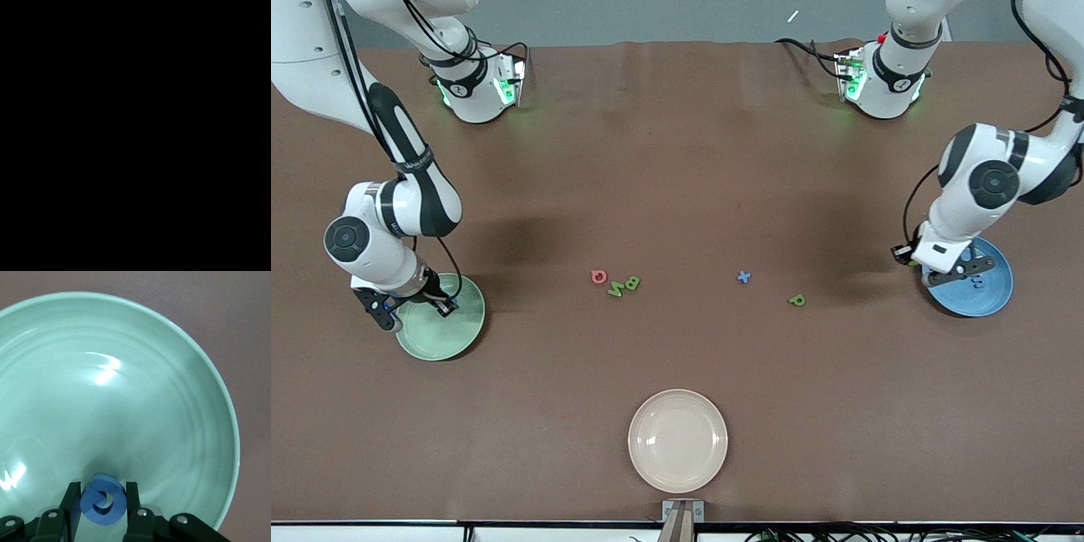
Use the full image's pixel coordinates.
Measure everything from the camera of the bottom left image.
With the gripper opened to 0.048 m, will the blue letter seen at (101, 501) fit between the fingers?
Yes.

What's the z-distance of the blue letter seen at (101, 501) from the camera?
~14.5 cm.

